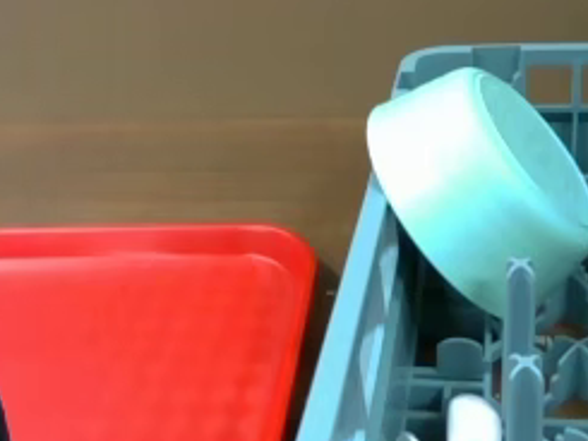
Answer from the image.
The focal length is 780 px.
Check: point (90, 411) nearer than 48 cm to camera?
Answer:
Yes.
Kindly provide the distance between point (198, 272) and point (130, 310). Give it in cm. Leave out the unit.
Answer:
4.4
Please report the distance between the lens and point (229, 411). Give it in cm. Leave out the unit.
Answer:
36.5
